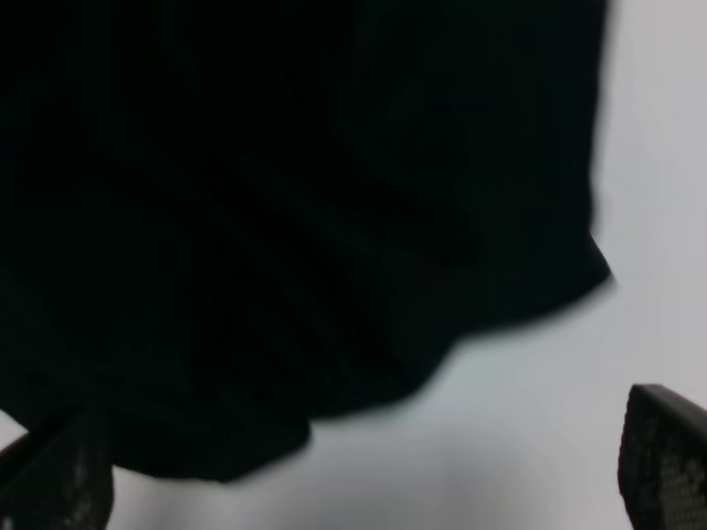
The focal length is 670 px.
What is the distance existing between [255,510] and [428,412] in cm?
6.5

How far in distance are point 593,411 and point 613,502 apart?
38mm

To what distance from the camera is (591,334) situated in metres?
0.23

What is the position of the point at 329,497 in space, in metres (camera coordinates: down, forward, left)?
(0.078, 0.227, 0.009)

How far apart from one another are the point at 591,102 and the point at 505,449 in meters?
0.12

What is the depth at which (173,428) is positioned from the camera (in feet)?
0.66

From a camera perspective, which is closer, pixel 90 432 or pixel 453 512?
pixel 90 432

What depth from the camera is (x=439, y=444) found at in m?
0.23

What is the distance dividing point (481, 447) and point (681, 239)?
0.10m

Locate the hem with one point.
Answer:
[444,345]

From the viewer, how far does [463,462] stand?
0.23 metres

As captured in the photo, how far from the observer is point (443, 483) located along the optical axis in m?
0.23

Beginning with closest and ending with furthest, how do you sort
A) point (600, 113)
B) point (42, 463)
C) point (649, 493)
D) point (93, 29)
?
point (42, 463) → point (649, 493) → point (93, 29) → point (600, 113)

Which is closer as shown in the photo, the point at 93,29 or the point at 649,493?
the point at 649,493

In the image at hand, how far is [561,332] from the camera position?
0.23m

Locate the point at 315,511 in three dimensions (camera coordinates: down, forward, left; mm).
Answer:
(83, 228, 14)

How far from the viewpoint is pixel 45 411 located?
196mm

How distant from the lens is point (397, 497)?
23.2 cm
